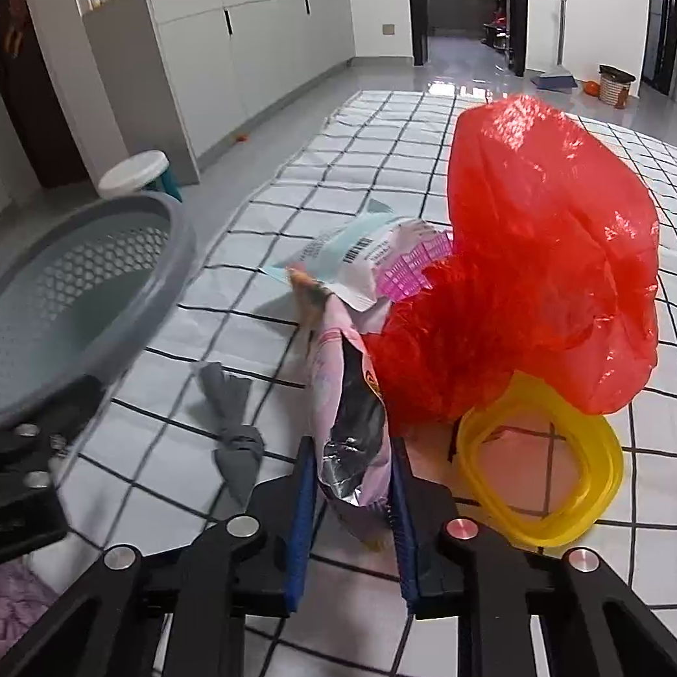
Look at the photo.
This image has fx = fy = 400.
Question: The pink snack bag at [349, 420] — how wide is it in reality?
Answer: 0.02 m.

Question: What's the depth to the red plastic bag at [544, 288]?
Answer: 0.10 m.

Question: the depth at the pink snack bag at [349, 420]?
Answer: 0.11 m.

